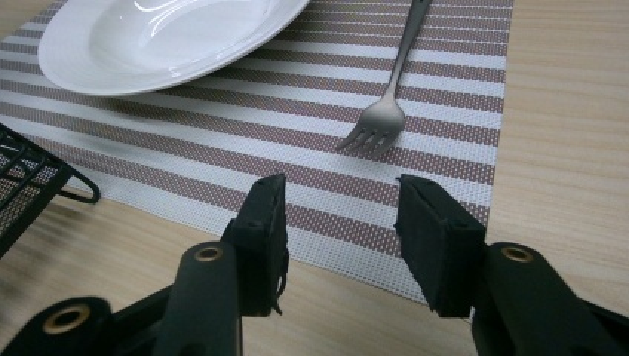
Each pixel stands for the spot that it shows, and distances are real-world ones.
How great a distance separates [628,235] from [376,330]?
0.105 m

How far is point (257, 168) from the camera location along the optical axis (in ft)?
0.576

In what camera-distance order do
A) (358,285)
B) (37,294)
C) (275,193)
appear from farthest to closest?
(37,294)
(358,285)
(275,193)

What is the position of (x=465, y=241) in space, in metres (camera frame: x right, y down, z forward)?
(0.032, 0.014, 0.069)

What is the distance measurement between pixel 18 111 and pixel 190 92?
0.147m

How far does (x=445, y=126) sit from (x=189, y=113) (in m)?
0.157

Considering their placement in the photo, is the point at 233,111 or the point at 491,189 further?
the point at 233,111

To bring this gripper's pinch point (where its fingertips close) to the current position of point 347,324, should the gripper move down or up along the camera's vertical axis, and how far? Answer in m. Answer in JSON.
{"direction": "down", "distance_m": 0.051}

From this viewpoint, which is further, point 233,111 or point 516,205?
point 233,111

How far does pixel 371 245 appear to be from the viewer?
14.1 cm

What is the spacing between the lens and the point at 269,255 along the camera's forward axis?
0.237 ft

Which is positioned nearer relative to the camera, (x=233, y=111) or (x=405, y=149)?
(x=405, y=149)

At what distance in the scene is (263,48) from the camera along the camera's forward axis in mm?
236

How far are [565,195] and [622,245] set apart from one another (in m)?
0.026

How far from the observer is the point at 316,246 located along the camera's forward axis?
5.70 inches

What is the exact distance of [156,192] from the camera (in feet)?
0.589

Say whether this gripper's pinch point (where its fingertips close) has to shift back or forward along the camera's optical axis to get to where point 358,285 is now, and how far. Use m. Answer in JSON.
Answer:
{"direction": "forward", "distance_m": 0.020}

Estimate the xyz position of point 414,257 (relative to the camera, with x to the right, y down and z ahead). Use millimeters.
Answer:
(27, 22, 87)

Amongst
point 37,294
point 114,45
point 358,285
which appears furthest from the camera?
point 114,45

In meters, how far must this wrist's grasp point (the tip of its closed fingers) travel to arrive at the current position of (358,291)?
0.045

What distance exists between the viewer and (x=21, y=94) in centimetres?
26.3

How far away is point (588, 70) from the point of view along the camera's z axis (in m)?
0.172

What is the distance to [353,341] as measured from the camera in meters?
0.122

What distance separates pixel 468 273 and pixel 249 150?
0.137 metres

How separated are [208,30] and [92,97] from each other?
10.1 cm

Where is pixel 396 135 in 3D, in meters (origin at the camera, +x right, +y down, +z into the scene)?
(0.043, -0.022, 0.167)

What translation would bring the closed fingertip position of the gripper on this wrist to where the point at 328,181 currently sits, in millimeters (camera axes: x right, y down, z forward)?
(-1, -5, 50)
